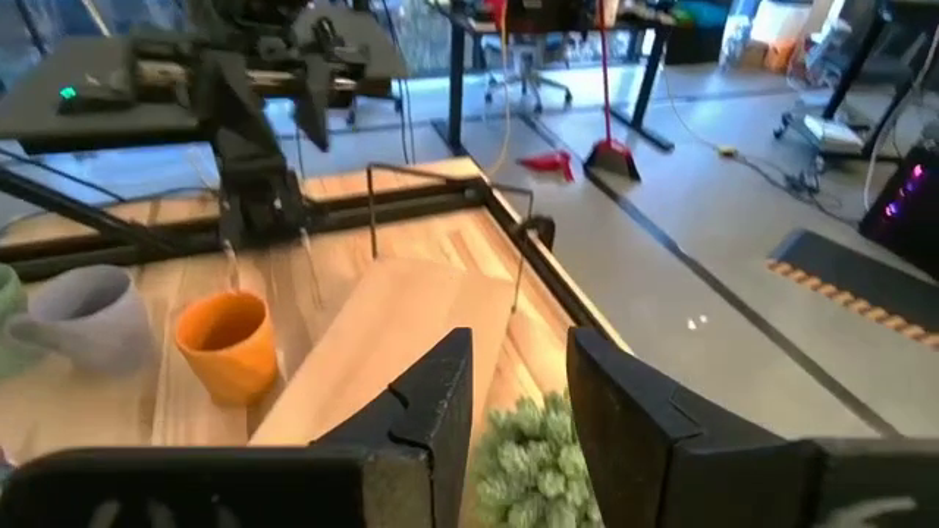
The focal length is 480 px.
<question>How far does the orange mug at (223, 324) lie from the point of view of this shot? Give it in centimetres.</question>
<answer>50.1 cm</answer>
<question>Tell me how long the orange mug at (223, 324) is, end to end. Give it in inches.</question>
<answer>4.6 in</answer>
